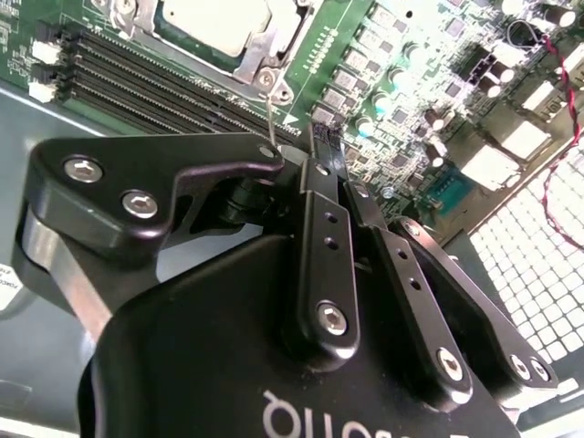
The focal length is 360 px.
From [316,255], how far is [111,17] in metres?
0.154

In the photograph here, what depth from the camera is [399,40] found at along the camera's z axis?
16.8 centimetres

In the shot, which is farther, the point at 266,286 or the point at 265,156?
the point at 265,156

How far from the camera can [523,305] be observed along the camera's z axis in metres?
0.148

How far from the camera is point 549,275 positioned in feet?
0.468

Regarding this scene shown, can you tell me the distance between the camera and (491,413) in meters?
0.078

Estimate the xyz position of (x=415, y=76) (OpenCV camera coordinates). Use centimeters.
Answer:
(6.2, -7.0, 17.7)

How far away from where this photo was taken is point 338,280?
0.262 feet

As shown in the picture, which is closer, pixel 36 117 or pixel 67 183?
pixel 67 183

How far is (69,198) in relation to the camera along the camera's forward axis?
6.8cm

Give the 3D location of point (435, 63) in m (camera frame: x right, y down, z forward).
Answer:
(0.071, -0.075, 0.174)

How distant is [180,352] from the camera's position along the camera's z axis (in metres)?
0.058

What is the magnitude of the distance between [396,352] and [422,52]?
14.2cm

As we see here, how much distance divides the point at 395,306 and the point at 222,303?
41mm

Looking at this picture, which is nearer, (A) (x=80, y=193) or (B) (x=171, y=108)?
(A) (x=80, y=193)

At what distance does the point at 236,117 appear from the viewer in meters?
0.193

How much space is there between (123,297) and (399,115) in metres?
0.166
